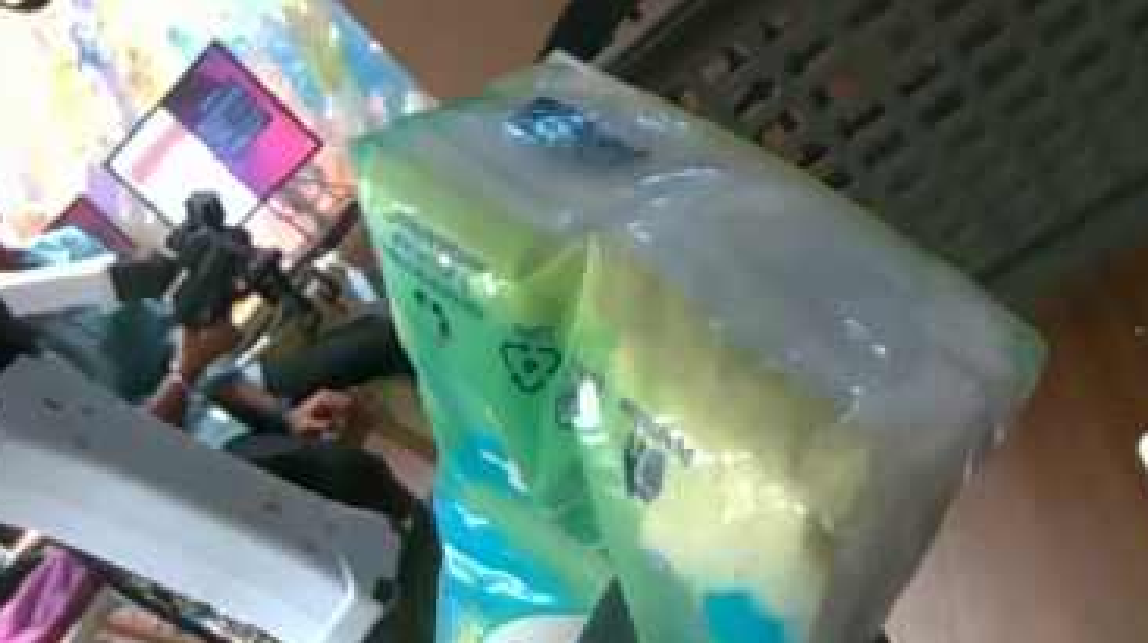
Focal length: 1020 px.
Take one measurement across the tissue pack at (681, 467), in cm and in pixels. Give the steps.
Physical span ≈ 4.9 cm
Endpoints: (386, 278), (893, 603)
Span in pixels = √((893 - 386)² + (603 - 278)²) = 602 px
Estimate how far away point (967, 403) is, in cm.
7.4
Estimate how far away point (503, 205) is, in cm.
8.0
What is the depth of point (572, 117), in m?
0.094
